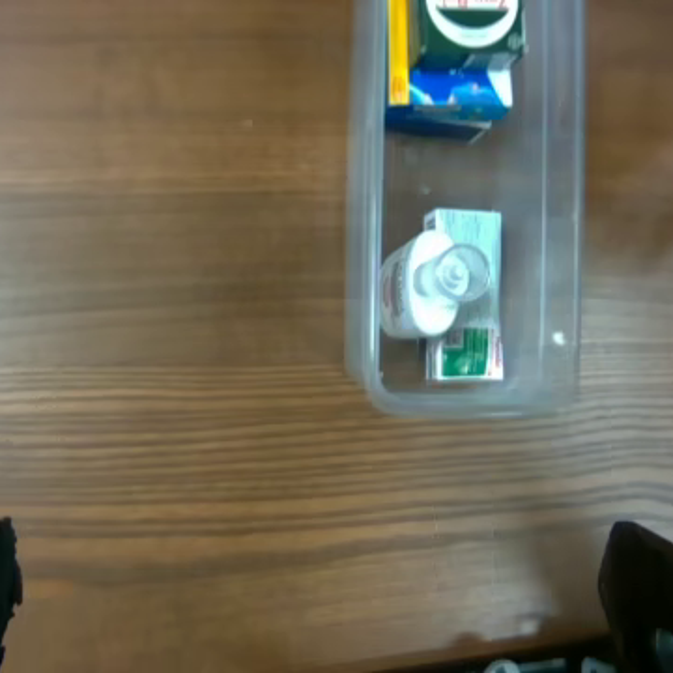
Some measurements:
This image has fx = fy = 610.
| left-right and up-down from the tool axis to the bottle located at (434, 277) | 6.4 centimeters to the right, then 4.1 centimeters down |
